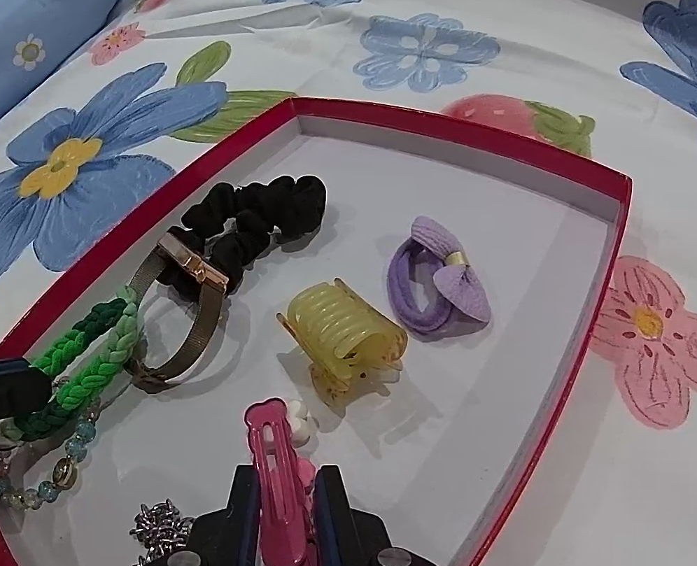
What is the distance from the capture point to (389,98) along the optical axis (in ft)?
0.955

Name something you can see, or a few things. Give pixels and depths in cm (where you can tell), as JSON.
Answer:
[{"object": "beaded bracelet", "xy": [50, 483]}, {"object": "pink hair clip", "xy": [278, 483], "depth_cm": 11.1}, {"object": "red-rimmed white tray", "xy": [484, 392], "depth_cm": 14.1}, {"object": "green braided bracelet", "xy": [85, 343]}, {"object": "purple bow tie", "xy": [442, 287]}, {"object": "rose-gold watch", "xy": [197, 269], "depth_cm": 16.4}]

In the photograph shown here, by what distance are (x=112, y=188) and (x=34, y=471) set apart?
190mm

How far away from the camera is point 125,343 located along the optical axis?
0.157 m

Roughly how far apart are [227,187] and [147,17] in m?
0.408

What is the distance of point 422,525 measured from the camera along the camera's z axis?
0.113m

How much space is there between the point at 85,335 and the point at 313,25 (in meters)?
0.328

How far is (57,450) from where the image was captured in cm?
14.1

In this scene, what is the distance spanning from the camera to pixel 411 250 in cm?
18.0

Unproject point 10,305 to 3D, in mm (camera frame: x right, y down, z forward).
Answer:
(-200, 4, 200)

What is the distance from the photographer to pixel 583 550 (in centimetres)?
10.2

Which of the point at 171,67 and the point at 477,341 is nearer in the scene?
the point at 477,341

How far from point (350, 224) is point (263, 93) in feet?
0.534

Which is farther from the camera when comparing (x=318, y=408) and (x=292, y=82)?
(x=292, y=82)

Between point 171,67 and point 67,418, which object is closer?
point 67,418

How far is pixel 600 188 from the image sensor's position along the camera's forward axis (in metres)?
0.185

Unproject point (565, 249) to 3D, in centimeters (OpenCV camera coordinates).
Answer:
(10.0, -1.9, 18.0)

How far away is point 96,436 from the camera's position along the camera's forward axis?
0.146 metres
